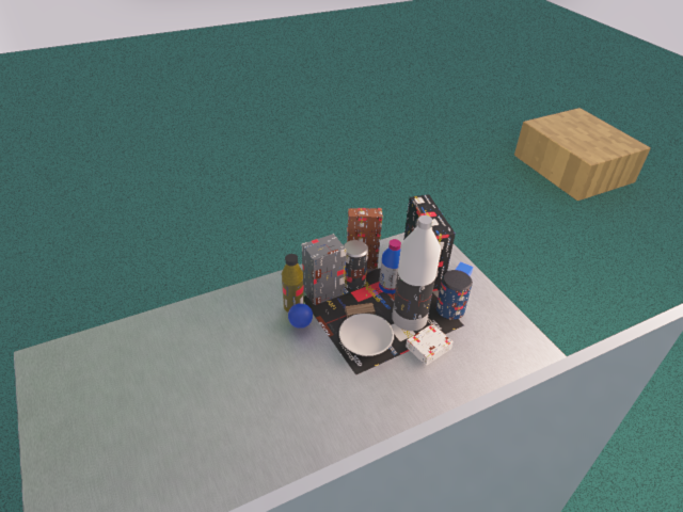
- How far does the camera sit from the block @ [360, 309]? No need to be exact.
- 4 feet
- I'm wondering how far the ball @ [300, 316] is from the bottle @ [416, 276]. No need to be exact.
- 1 foot
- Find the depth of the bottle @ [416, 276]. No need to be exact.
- 4 feet
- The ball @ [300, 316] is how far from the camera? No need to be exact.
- 4 feet
